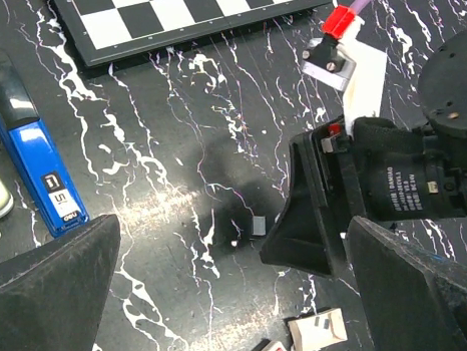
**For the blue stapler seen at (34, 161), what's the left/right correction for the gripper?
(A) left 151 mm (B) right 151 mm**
(A) left 151 mm

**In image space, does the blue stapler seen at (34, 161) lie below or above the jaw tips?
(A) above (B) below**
(A) above

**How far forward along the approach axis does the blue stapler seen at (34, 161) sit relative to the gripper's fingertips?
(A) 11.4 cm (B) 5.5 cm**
(A) 11.4 cm

